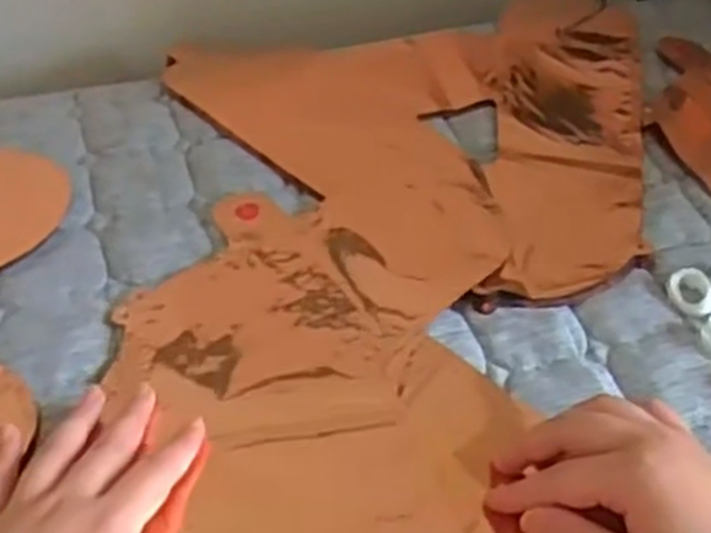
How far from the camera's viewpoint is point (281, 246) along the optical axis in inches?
23.77

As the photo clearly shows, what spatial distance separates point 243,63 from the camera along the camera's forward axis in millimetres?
765

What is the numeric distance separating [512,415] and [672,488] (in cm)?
11.5

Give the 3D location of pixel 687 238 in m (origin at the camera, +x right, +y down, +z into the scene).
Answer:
(0.221, -0.019, 0.609)

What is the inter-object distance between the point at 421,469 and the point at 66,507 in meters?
0.169

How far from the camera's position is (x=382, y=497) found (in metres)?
0.490

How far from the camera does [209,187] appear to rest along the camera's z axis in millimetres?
649

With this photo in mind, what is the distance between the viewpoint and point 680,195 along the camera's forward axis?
0.639m

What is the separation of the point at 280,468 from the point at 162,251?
174 millimetres

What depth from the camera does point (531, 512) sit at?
45.7 cm

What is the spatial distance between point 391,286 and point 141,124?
0.239m

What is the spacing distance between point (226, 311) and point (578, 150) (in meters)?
0.282

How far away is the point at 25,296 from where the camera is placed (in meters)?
0.587

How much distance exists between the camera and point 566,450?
47.3 centimetres

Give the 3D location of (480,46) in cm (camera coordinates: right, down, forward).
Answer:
(10.5, -18.4, 76.1)

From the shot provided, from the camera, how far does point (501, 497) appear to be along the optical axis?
47.8 cm

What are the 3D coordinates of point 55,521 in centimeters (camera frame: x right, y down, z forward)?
(-12.6, 10.7, 43.8)
